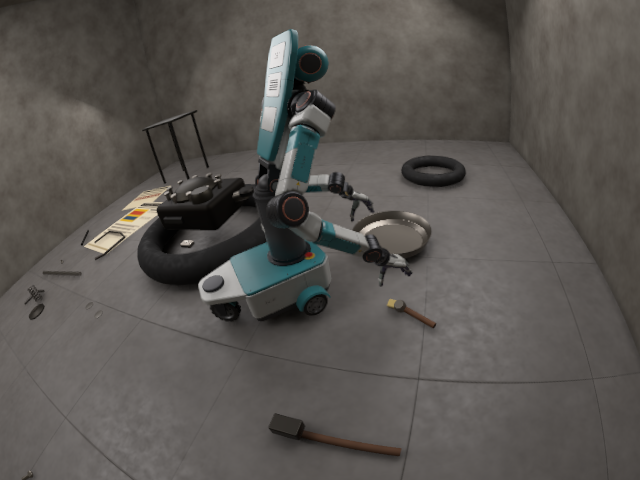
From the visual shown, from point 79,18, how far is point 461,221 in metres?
4.847

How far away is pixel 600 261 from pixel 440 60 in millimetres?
2516

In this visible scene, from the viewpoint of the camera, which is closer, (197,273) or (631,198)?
(631,198)

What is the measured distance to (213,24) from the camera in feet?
9.825

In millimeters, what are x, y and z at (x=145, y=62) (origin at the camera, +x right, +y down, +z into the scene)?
(-2654, -2700, 3488)

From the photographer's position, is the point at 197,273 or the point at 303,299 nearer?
the point at 303,299

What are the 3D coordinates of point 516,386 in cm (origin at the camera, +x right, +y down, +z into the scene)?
(67.9, 50.6, 80.0)

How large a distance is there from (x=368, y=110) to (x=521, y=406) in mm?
3183

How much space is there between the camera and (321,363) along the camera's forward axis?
1066 millimetres

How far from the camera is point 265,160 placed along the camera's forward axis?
1.089m

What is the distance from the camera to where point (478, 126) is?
287.1 centimetres

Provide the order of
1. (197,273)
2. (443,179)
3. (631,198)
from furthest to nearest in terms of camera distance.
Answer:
(443,179), (197,273), (631,198)

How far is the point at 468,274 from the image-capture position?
1314 millimetres

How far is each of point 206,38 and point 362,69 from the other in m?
2.102

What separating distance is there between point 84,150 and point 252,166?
7.366 feet

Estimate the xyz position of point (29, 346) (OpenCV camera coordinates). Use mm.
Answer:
(-1957, 718, 1260)

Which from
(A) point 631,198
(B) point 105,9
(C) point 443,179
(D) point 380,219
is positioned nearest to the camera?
(A) point 631,198

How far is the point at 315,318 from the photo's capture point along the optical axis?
4.154 feet

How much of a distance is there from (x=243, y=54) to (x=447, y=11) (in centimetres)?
242.7

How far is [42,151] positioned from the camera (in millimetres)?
2283

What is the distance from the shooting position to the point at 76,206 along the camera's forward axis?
9.286 feet

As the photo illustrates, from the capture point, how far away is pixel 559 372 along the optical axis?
778mm

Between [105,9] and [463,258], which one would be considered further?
[105,9]
